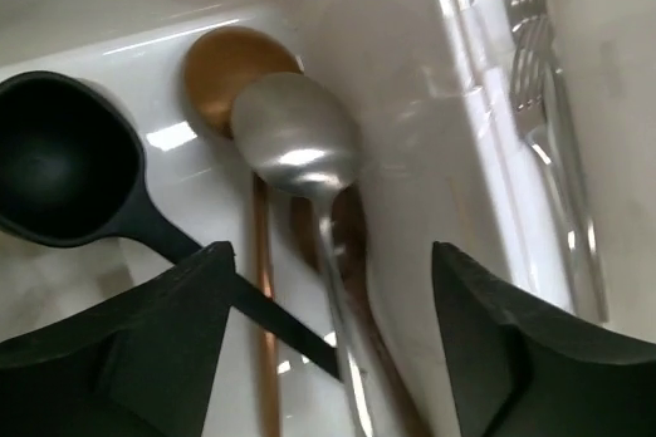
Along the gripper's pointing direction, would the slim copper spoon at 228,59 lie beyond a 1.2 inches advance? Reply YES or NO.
YES
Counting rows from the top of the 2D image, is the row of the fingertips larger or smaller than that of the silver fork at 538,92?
Larger
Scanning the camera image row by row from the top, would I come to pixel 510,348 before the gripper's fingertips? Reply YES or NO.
NO
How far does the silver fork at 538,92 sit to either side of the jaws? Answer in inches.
Right 4.3 inches
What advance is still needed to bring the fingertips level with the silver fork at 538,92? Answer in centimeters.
Roughly 12.8 centimeters
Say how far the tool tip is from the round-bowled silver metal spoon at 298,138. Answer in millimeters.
Roughly 48 millimeters
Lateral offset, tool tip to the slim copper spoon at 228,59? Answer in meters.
Left 0.038 meters
